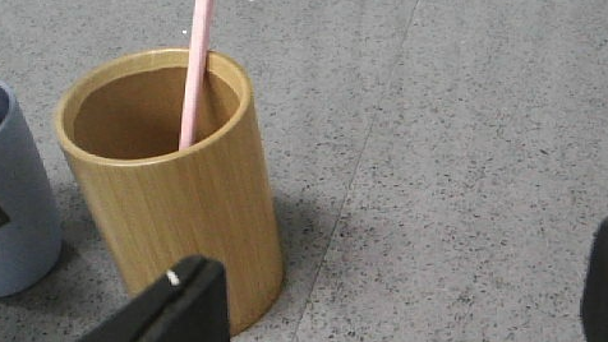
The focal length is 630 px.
Operator: If the blue cup were moved slightly rightward in the frame, would it get farther from the bamboo cylinder located at (165,203) in the image?
[1] yes
[2] no
Robot: [2]
Operator: Which would be the incorrect pick if the instruction was 'take the one on the right in this view', the blue cup or the bamboo cylinder located at (165,203)?
[1] the bamboo cylinder
[2] the blue cup
Robot: [2]
